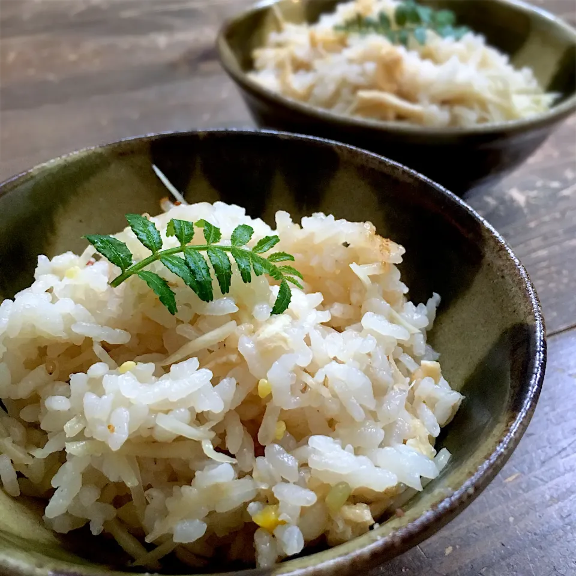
Physically, the serrated green leaf at (199, 275) is about 1 centimetre in length.
Physically, the green herb leaf at (407, 24) is about 5 centimetres in length.
Physically, the sansho leaf sprig at (198, 259) is about 4 centimetres in length.
The real-world width of the sansho leaf sprig at (198, 259) is close to 2 centimetres.
